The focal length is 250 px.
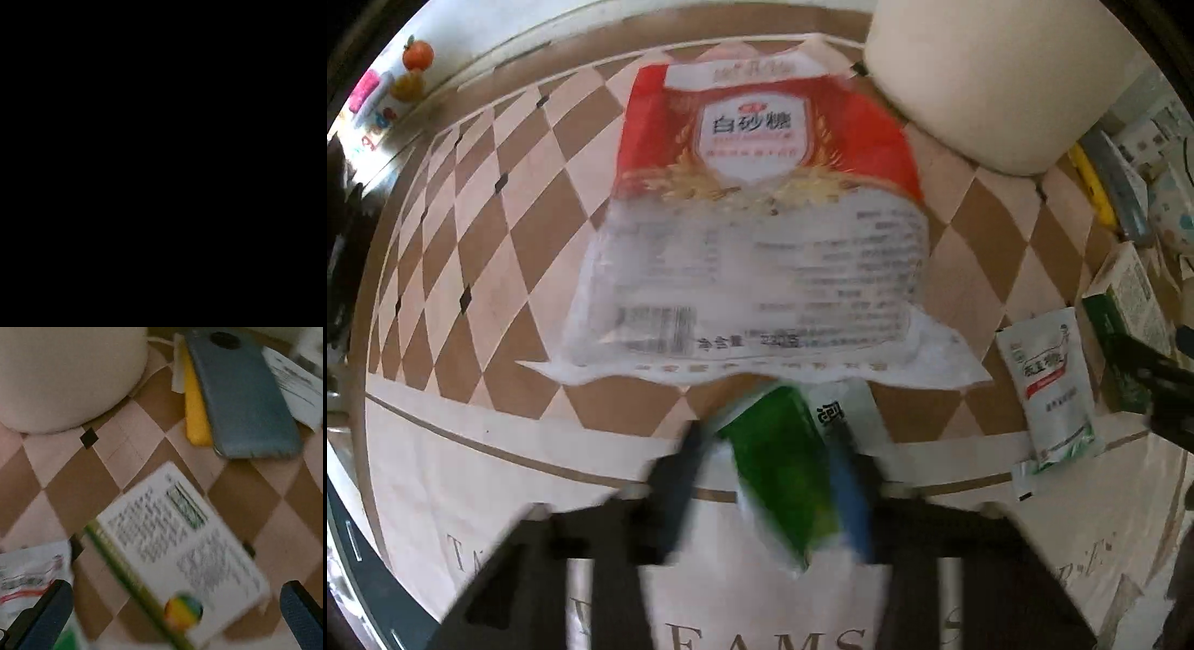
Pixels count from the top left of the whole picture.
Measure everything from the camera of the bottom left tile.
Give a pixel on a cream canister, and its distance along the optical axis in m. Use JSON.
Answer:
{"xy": [48, 329], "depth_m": 0.099}

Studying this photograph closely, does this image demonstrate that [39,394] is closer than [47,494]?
Yes

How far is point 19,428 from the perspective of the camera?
0.540ft

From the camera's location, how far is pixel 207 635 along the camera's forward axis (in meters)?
0.12

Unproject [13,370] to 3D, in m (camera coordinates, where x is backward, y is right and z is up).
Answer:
(-0.109, -0.082, 0.067)

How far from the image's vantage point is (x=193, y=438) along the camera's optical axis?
17.5 cm

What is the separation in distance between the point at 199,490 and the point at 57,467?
0.10 m

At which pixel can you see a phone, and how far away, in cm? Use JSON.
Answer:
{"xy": [242, 393], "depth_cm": 18.4}

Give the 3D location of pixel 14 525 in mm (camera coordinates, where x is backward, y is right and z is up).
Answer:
(-159, -109, -25)

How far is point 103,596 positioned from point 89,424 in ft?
0.41

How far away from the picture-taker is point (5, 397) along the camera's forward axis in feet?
0.42

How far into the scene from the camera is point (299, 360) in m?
0.20

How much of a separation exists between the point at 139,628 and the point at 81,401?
15.6 centimetres

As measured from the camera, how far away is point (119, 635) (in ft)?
0.45

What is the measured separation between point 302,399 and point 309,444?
4.5 cm

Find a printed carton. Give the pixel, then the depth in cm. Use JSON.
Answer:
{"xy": [177, 559], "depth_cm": 13.9}

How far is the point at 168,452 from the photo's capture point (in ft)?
0.58

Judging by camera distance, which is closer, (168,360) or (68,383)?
(68,383)

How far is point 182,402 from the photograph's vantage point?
190 mm

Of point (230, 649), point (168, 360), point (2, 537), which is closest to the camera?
point (230, 649)
